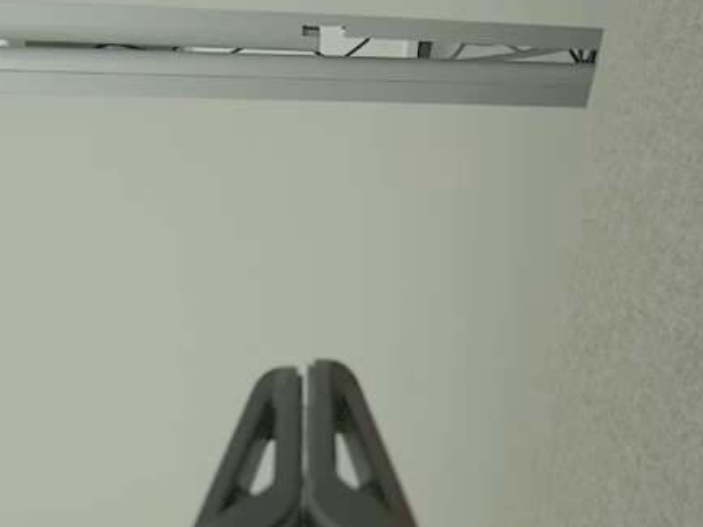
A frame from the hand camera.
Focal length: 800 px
Input: Please tell me the depth of the spot at (57, 229) as seen from the camera. Answer in millimetres.
Output: roughly 752mm
Input: is the spot at (618, 181) behind the spot at (542, 82) depth-wise
True or false?
Output: false
Input: The spot at (473, 419) is less than 520mm from camera, true? True or false?
Output: false
Input: From where this photo was taken, how far away is the spot at (378, 166)? Answer in millimetres.
Output: roughly 739mm
Input: How far is the spot at (7, 279) from where the picture was taken? Answer in millimetres.
Output: roughly 774mm
Input: the camera and the spot at (70, 397) more than 350mm apart? True or false?
Output: true
